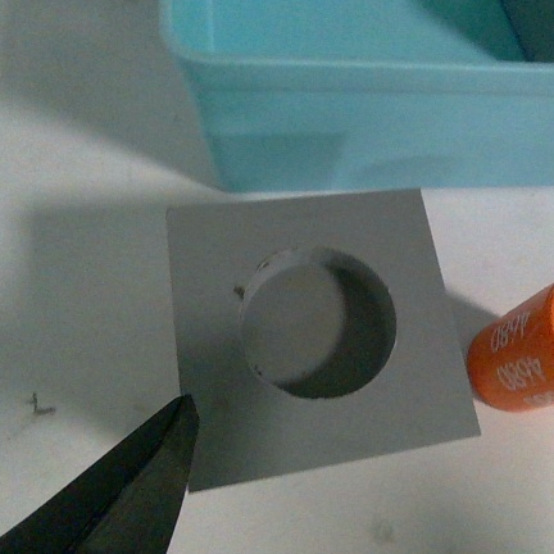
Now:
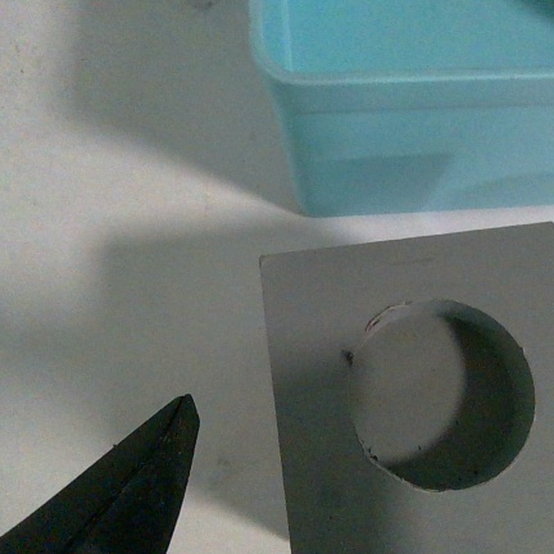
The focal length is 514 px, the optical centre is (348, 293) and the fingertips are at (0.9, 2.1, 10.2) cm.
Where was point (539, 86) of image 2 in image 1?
[422, 76]
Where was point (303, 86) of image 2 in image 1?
[206, 64]
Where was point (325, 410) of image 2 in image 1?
[217, 334]
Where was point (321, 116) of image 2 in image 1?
[225, 93]
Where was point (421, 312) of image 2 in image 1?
[308, 261]
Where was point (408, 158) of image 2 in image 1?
[306, 137]
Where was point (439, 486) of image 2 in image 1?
[313, 396]
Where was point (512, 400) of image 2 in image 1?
[382, 335]
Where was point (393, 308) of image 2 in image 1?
[281, 253]
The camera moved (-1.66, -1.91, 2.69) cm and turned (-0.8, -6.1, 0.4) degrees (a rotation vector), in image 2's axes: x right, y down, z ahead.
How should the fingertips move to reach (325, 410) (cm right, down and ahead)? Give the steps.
In image 1: (217, 334)
Lens distortion: small
Without the rotation = (217, 334) rotated by (0.8, 6.1, -0.4) degrees = (274, 327)
Disparity in y = 327 − 410 = -83 px
Pixels from centre = 327 − 293 = 34 px
Depth = (focal length × move down − pixels from centre × move ahead) / disparity = (514 × (-1.91) − 34 × 2.69) / (-83) = (-981.74 − 91.46) / (-83) = -1073.2 / (-83) = 12.9 cm
Right of the camera = (x − centre x) × depth / focal length = (325 − 348) × 12.9 / 514 = -0.6 cm
Down from the camera = (y − centre y) × depth / focal length = (410 − 293) × 12.9 / 514 = 2.9 cm
From the fingertips = (right, down, depth) − fingertips = (-0.6, 2.9, 12.9) − (0.9, 2.1, 10.2) = (-1.5, 0.8, 2.7) cm
Would the fingertips close on that exact spot? no
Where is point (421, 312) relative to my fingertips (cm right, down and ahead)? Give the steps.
In image 1: (308, 261)
Lens distortion: small
Without the rotation = (308, 261) rotated by (0.8, 6.1, -0.4) degrees = (363, 254)
Disparity in x = 363 − 421 = -58 px
Pixels from centre = 363 − 348 = 15 px
Depth = (focal length × move right − pixels from centre × move ahead) / disparity = (514 × (-1.66) − 15 × 2.69) / (-58) = (-853.24 − 40.35) / (-58) = -893.59 / (-58) = 15.4 cm
Right of the camera = (x − centre x) × depth / focal length = (421 − 348) × 15.4 / 514 = 2.2 cm
Down from the camera = (y − centre y) × depth / focal length = (312 − 293) × 15.4 / 514 = 0.6 cm
From the fingertips = (right, down, depth) − fingertips = (2.2, 0.6, 15.4) − (0.9, 2.1, 10.2) = (1.3, -1.5, 5.2) cm
Would the fingertips close on that exact spot? no
